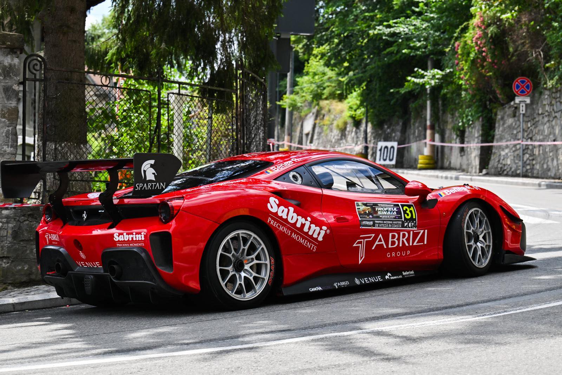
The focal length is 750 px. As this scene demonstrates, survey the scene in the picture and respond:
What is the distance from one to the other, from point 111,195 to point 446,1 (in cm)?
2579

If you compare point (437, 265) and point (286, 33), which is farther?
point (286, 33)

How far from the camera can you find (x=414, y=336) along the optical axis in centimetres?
466

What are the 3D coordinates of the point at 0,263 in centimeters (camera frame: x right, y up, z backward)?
(-275, -75, -739)

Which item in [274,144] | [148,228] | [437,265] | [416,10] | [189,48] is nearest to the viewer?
[148,228]

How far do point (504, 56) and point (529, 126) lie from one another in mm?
2658

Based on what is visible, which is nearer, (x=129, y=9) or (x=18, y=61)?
(x=18, y=61)

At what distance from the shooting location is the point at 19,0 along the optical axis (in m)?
8.94

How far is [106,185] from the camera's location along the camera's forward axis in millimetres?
9422

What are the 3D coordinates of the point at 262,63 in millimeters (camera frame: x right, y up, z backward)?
(-290, 1979, -12062)

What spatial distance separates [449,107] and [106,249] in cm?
2787

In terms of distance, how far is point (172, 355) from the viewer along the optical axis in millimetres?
4367

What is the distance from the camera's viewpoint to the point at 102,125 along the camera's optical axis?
1012 cm

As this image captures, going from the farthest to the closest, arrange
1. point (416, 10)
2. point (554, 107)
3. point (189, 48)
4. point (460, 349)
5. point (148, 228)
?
point (416, 10) → point (554, 107) → point (189, 48) → point (148, 228) → point (460, 349)

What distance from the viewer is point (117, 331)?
5.24 m

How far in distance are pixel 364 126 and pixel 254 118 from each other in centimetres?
3197

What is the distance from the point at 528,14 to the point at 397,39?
36.2 ft

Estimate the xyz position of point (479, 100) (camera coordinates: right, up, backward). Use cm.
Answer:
(744, 324, -2819)

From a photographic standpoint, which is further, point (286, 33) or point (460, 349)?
point (286, 33)

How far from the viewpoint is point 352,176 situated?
22.1 ft

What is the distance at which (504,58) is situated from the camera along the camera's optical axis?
83.5 feet

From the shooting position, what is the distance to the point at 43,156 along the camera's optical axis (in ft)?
27.3

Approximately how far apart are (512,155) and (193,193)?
2160cm
